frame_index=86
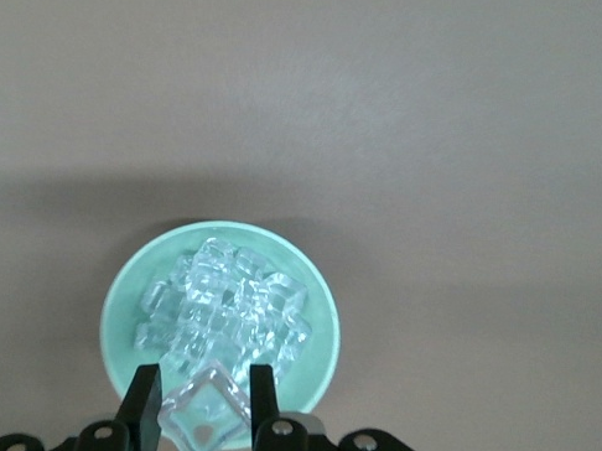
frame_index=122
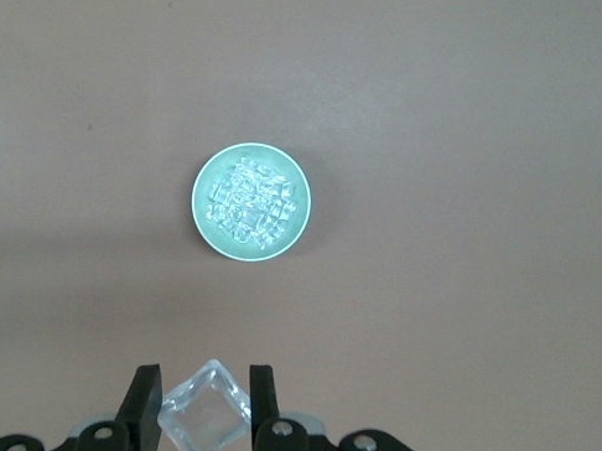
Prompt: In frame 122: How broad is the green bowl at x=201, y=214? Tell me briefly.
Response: I'd estimate 13.9 centimeters.

